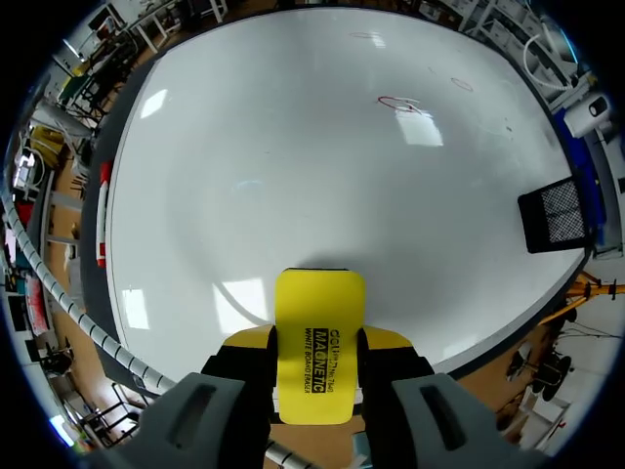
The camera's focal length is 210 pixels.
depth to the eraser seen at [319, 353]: 3.7 inches.
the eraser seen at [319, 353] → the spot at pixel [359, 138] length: 6.4 inches.
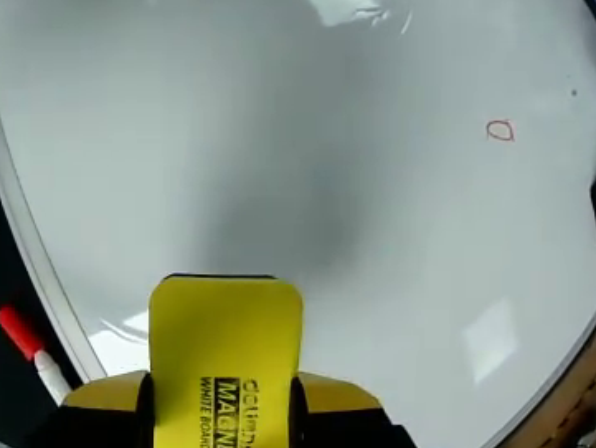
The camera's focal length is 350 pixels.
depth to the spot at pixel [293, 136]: 8.3 inches.
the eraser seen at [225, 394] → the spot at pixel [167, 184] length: 5.3 inches.
